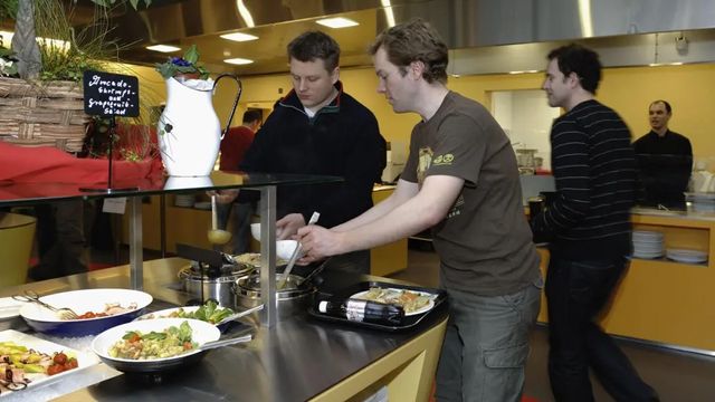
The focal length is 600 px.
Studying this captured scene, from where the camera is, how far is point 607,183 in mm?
2324

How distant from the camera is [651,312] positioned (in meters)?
3.50

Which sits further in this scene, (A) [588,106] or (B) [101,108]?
(A) [588,106]

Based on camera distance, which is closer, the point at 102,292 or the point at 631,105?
the point at 102,292

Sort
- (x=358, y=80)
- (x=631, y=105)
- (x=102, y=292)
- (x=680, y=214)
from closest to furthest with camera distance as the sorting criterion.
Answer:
(x=102, y=292), (x=680, y=214), (x=631, y=105), (x=358, y=80)

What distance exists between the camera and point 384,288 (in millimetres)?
1661

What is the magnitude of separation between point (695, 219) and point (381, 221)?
269 cm

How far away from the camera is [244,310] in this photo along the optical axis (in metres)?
1.39

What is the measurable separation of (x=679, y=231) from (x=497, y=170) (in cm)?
252

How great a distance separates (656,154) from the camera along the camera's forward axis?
4.27m

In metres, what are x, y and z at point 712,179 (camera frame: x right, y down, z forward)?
(2.22, -0.14, 3.74)

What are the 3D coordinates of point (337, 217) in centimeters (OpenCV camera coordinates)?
(-7, 6, 223)

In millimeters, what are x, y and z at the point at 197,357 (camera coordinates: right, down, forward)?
(-285, 279, 1062)

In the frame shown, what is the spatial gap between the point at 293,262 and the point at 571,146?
1317mm

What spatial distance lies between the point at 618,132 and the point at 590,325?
0.82m

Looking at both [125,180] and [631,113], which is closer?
[125,180]

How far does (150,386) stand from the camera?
102 centimetres

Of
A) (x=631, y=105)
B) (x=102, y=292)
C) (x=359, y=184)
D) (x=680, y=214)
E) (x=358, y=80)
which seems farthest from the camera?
(x=358, y=80)

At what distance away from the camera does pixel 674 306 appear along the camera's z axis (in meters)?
3.44

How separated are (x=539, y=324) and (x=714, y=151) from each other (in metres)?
2.96

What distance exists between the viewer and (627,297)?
357 centimetres

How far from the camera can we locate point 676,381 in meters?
3.02

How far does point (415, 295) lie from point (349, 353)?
0.39 metres
